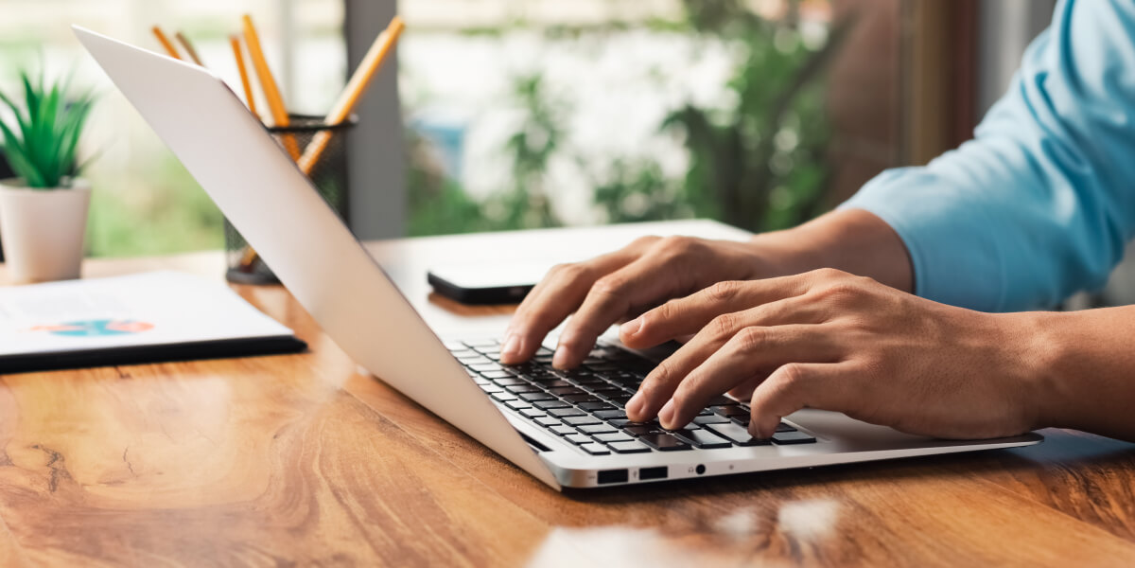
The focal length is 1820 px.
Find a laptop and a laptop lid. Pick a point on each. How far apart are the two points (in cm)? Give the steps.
Laptop: pixel (463, 368), depth ≈ 62.7 cm
Laptop lid: pixel (305, 238), depth ≈ 69.8 cm
Gap in the image plane ≈ 8.0 cm
Depth gap = 69.8 - 62.7 = 7.1 cm
Total distance = sqrt(gap in the image plane^2 + depth gap^2) = sqrt(8.0^2 + 7.1^2) = 10.7 cm
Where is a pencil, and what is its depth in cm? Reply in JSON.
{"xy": [353, 91], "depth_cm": 101.7}
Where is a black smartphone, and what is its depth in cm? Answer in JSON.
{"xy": [486, 282], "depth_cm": 96.9}
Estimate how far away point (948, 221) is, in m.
0.911
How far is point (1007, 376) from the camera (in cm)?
67.2
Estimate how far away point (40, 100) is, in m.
0.992
